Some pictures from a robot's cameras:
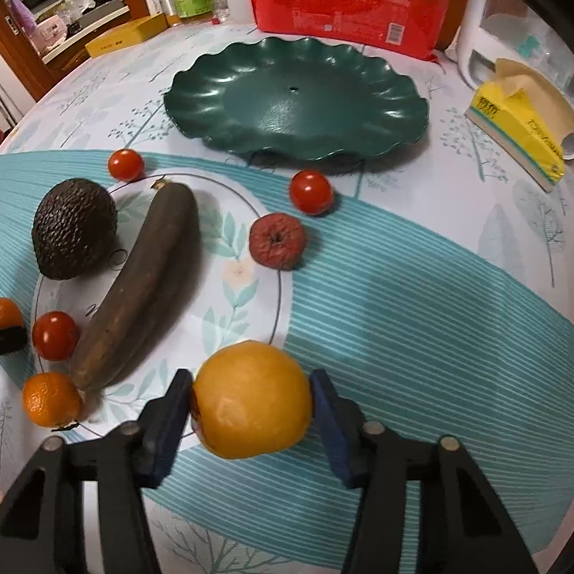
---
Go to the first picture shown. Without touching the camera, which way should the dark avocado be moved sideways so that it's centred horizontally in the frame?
right
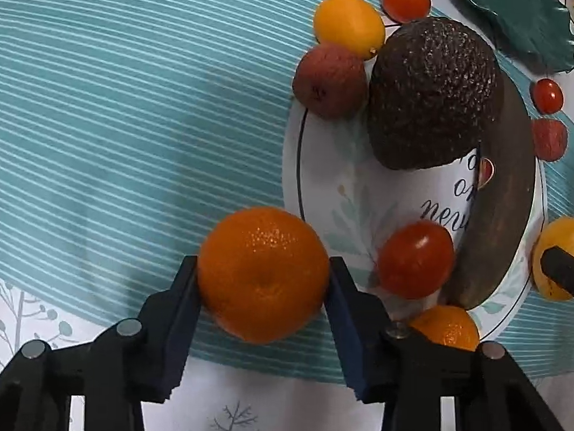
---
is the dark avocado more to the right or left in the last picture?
right
